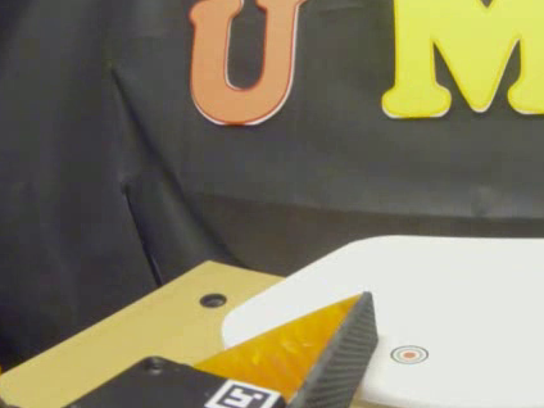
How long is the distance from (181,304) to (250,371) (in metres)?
0.74

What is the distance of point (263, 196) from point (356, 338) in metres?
0.68

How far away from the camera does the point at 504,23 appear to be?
444 millimetres

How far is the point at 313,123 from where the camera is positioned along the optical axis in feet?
2.30

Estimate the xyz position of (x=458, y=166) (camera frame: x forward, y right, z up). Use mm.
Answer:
(571, 283, 63)

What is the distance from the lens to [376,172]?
0.66 meters

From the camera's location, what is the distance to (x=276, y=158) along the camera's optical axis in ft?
2.53

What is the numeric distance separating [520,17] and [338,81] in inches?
12.56

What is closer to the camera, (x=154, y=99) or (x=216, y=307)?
(x=216, y=307)

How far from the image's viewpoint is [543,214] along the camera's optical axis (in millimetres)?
503

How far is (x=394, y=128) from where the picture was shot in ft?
2.01

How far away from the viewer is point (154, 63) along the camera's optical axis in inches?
36.32

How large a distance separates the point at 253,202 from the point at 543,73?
0.60m

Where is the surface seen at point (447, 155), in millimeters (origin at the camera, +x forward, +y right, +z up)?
(576, 266, 82)

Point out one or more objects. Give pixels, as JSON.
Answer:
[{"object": "lid", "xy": [431, 316]}]

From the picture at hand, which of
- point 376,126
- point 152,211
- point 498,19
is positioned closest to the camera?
point 498,19

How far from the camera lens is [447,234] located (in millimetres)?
620

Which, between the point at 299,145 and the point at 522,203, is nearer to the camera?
the point at 522,203
